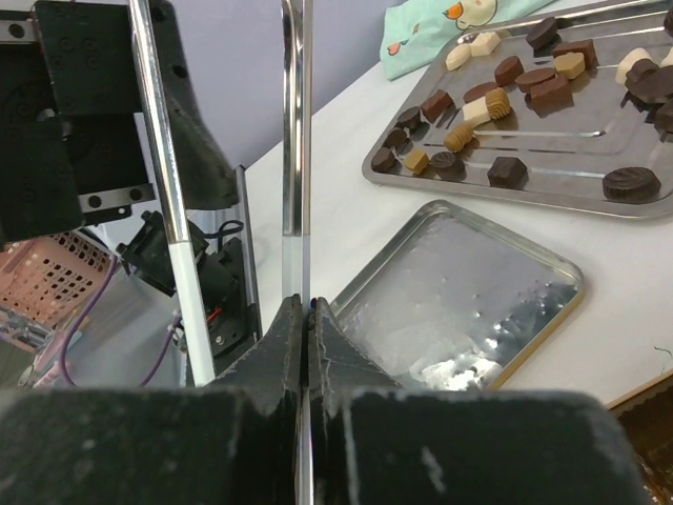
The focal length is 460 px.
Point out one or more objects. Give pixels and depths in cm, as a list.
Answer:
- steel tray (593, 158): 39.8 cm

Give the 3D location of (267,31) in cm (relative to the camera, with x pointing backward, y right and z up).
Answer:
(-70.4, -10.8, 34.6)

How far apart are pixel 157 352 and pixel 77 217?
18.90 inches

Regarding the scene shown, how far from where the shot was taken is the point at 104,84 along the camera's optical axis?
0.678 feet

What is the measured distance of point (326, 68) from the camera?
0.761 meters

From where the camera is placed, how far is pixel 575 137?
424mm

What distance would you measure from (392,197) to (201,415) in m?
0.506

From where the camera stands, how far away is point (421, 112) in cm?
57.6

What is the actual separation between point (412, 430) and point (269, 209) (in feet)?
2.166

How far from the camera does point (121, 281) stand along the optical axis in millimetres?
868

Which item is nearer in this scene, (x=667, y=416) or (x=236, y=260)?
(x=667, y=416)

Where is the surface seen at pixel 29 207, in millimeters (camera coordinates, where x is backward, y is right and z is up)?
(-192, -135, 20)

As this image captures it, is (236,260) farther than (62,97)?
Yes

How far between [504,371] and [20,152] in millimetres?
320

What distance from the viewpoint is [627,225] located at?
0.348 meters

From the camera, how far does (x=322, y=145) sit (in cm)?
69.6

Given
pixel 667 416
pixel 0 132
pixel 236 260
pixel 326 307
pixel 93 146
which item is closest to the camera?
pixel 326 307

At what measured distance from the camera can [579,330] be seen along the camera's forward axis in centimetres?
32.4
